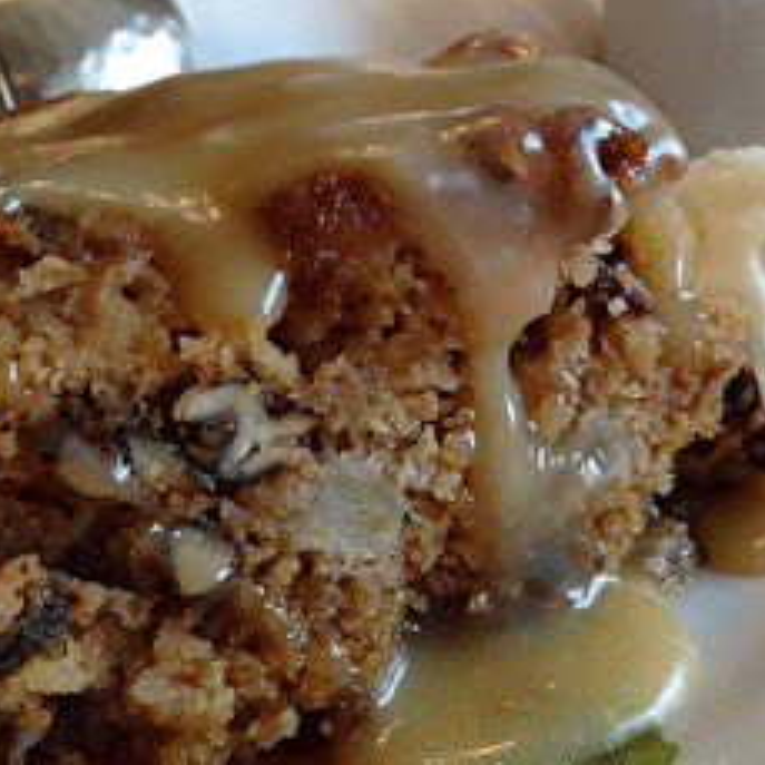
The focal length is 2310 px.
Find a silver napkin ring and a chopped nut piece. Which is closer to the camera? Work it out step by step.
Silver napkin ring: pixel (48, 11), depth: about 28.1 cm
Chopped nut piece: pixel (238, 432), depth: about 20.1 cm
Comparison: 20.1 < 28.1
Closer: chopped nut piece
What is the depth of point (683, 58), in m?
0.31
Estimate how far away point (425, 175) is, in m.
0.20
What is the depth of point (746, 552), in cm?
22.9
